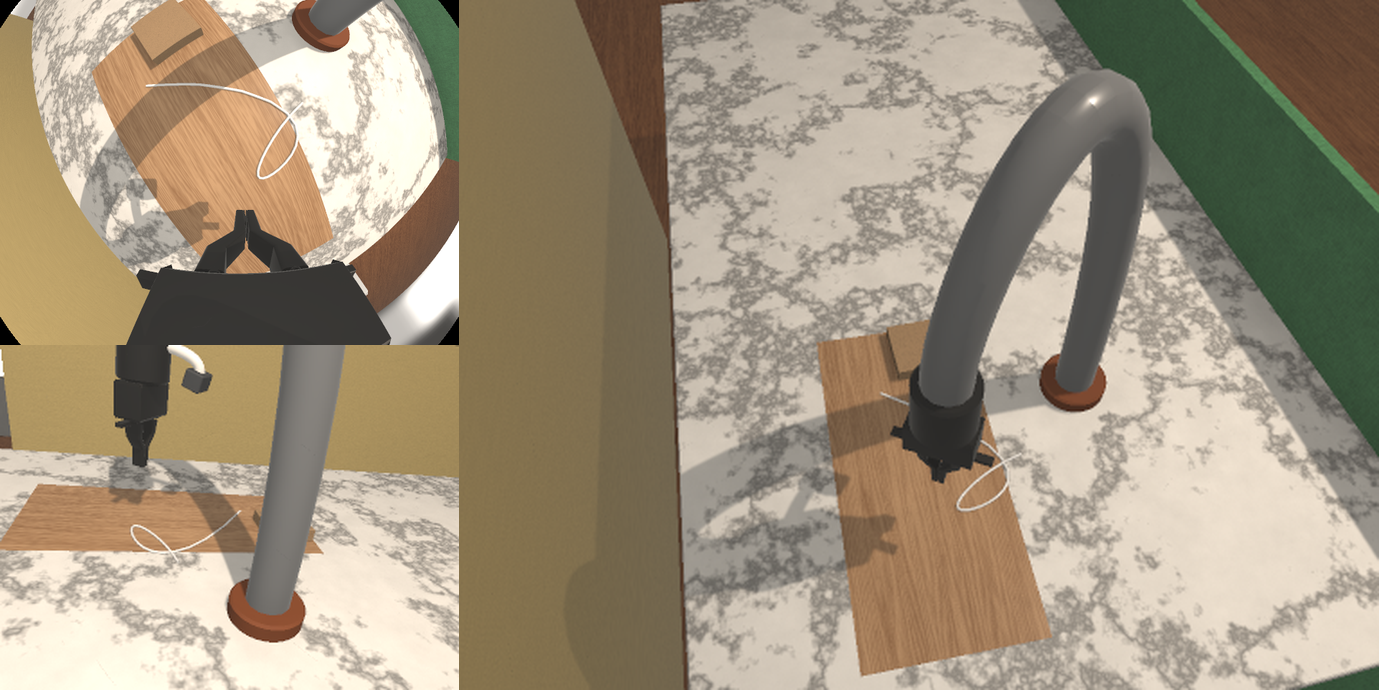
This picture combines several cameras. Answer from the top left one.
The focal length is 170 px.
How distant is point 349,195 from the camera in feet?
0.730

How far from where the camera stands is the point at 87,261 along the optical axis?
1.020 feet

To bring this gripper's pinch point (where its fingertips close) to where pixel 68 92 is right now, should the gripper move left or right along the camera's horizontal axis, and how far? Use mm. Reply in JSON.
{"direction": "left", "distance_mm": 321}

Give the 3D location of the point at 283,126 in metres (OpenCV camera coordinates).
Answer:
(0.069, -0.059, 0.201)

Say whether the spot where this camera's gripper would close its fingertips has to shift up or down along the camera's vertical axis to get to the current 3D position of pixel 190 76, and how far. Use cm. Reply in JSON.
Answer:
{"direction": "up", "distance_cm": 16.1}

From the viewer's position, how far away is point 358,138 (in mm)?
199

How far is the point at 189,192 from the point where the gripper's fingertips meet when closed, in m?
0.117

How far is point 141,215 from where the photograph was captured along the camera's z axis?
24.1 centimetres

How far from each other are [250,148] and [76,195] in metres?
0.345

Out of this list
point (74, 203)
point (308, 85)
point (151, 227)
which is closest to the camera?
point (308, 85)

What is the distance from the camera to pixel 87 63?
0.578ft

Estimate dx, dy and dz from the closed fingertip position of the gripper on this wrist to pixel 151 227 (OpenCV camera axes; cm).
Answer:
(-13.9, 5.2, 11.3)

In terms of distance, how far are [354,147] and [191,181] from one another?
0.804 ft

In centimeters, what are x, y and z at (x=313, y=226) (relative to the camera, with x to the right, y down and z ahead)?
(13.3, 8.5, 23.6)

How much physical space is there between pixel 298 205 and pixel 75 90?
428mm

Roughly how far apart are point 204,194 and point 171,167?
0.058 metres

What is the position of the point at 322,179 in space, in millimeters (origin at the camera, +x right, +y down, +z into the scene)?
(134, 10, 217)

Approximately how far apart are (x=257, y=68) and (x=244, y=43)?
4.2 cm

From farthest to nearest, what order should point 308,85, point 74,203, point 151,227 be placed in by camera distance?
point 74,203
point 151,227
point 308,85

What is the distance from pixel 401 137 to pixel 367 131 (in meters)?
0.108

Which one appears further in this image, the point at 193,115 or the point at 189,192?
the point at 189,192

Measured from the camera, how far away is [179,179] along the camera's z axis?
0.223 meters

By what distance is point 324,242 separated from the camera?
0.245 metres

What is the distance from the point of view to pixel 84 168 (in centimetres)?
22.4

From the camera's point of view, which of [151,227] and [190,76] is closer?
[190,76]

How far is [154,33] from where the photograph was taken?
0.500 feet
